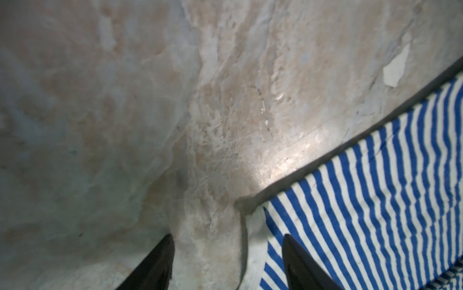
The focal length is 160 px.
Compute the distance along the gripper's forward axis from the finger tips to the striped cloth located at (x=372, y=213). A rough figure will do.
In the gripper's forward direction, the gap from the tips to the striped cloth located at (x=372, y=213) measures 1 inch.
